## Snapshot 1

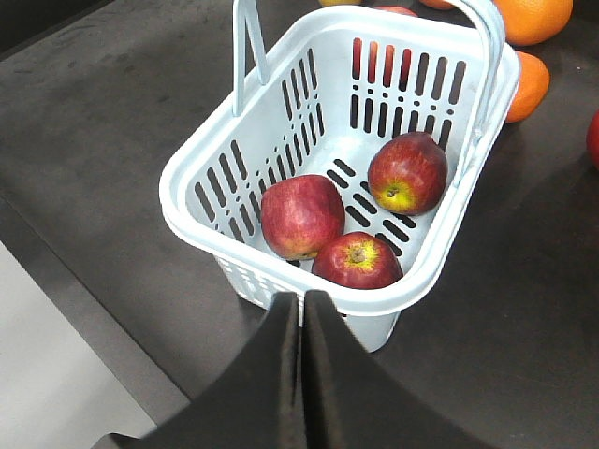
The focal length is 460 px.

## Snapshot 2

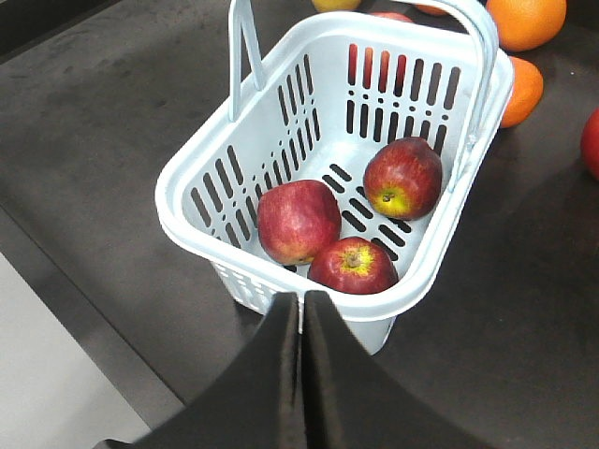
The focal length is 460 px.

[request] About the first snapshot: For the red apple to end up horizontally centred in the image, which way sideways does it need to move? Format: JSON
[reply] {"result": "left"}
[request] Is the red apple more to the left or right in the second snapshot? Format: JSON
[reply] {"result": "right"}
